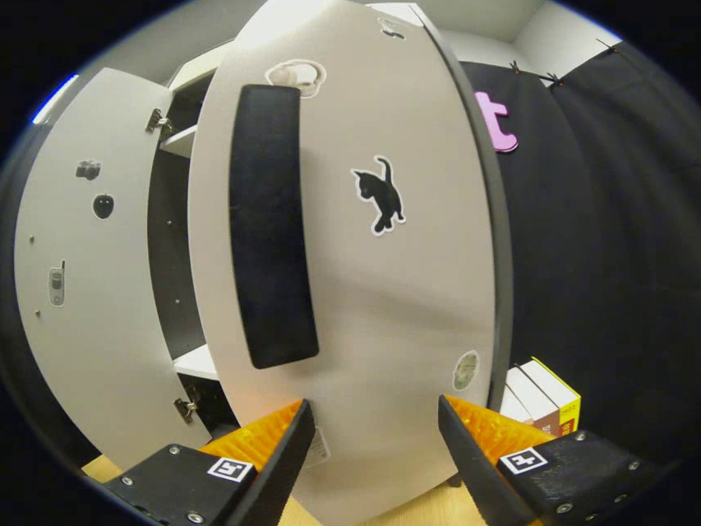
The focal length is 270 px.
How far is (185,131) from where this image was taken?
348 mm

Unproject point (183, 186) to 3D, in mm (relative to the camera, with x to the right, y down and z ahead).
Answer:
(-342, -180, 436)

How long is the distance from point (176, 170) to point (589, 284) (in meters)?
1.170

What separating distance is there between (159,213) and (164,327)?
22.6 centimetres

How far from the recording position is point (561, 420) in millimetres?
203

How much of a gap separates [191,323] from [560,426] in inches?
25.90

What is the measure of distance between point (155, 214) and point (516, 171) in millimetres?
932

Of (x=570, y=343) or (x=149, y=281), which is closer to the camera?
(x=149, y=281)

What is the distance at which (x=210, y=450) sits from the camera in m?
0.070

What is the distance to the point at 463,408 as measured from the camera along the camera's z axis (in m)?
0.112

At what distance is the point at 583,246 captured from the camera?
23.48 inches

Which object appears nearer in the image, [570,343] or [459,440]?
[459,440]

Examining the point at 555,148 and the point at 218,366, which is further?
the point at 555,148

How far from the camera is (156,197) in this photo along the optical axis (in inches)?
14.12

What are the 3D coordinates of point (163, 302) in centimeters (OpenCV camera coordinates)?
(-32.7, 7.0, 36.7)

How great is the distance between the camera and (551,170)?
24.80 inches

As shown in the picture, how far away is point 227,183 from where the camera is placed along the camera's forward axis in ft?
0.367

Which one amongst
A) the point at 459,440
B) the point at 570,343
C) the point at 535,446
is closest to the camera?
the point at 535,446

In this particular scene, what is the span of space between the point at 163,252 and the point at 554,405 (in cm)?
67.5

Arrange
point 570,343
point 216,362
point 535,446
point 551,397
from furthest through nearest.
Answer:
point 570,343
point 551,397
point 216,362
point 535,446

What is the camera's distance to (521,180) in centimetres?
65.0

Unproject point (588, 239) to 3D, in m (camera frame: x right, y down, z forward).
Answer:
(0.776, -0.106, 0.590)

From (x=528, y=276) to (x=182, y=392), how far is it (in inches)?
35.55
